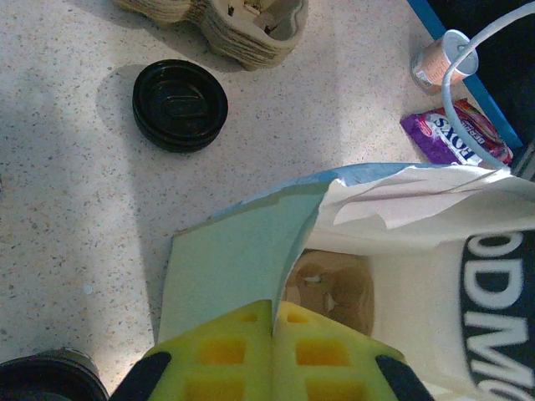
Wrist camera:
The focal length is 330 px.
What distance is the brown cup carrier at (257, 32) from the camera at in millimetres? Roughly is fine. Relative to the camera, the brown cup carrier at (257, 32) sits at a depth of 318 millimeters.
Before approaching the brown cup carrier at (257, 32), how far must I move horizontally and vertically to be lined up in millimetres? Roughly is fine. The horizontal and vertical correction to target the brown cup carrier at (257, 32) is 17 millimeters left and 75 millimeters up.
